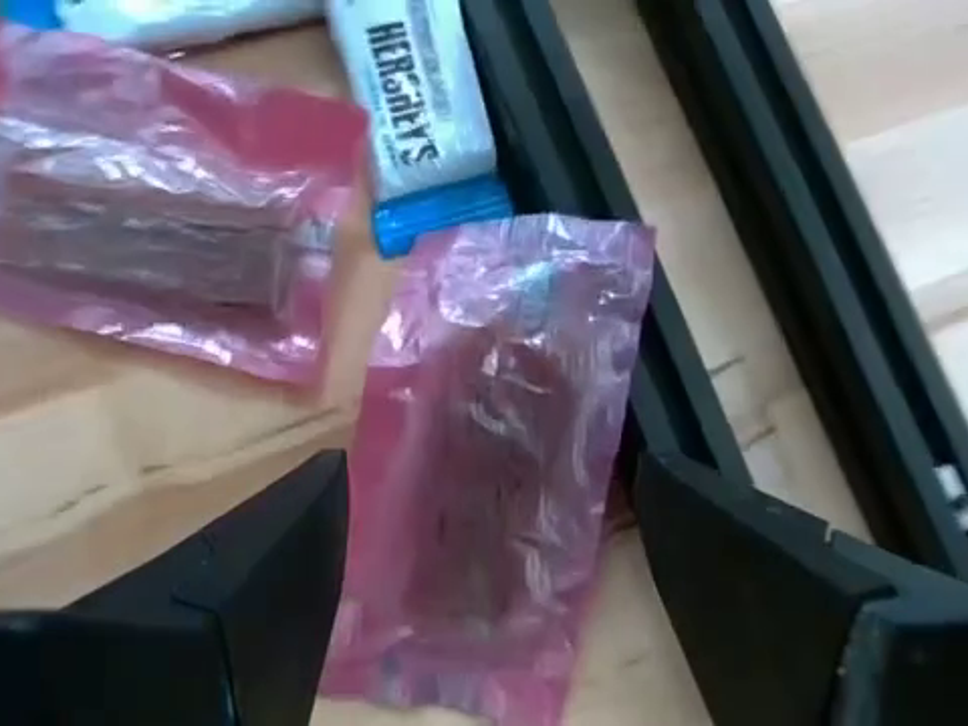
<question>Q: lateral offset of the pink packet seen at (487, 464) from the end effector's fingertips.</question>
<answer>Just about 0.1cm to the left.</answer>
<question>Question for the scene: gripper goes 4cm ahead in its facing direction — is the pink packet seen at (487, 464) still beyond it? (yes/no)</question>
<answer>No.</answer>
